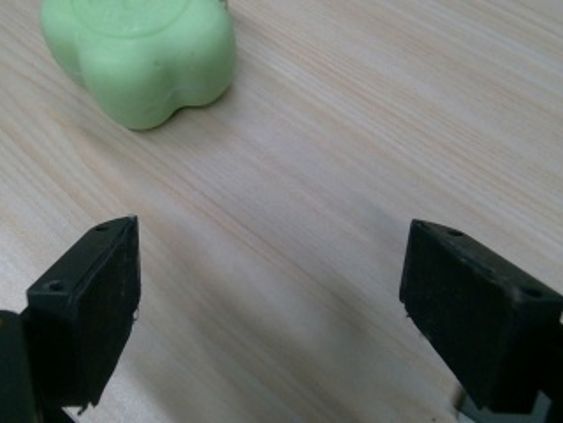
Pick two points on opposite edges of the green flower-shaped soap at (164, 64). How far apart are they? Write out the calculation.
Physical span ≈ 5.8 cm
Edges: (60, 64), (233, 64)
Span in pixels = 233 - 60 = 173 px
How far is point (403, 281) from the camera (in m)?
0.094
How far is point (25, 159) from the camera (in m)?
0.141
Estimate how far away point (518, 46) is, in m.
0.152
